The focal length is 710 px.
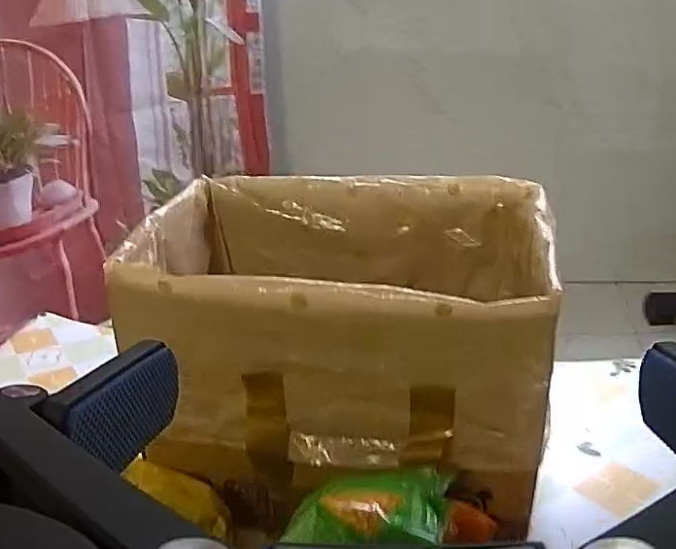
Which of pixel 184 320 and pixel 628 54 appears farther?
pixel 628 54

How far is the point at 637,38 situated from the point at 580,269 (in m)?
0.693

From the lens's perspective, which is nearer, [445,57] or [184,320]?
[184,320]

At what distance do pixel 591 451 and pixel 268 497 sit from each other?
29.7cm

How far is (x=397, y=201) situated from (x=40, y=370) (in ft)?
1.473

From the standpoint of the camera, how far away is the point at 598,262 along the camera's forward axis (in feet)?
6.651

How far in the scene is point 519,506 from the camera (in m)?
0.506

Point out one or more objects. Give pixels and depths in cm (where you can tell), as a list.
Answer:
- green snack packet (377, 507): 36.6 cm
- orange-brown packet (469, 517)
- yellow snack packet (183, 497)

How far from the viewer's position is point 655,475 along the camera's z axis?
0.585 metres

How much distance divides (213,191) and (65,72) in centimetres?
87.1

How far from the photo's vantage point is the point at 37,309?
134.5cm

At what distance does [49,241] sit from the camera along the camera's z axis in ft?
4.456

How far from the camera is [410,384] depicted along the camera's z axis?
0.466m

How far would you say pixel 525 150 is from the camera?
192.9 centimetres

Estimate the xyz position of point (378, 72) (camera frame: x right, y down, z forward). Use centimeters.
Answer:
(10.7, -54.9, 192.0)

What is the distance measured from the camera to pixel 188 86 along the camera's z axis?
5.460 feet

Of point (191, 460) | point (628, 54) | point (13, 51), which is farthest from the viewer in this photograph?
point (628, 54)

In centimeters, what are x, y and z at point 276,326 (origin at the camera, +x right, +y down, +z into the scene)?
(-4.0, 3.4, 46.4)
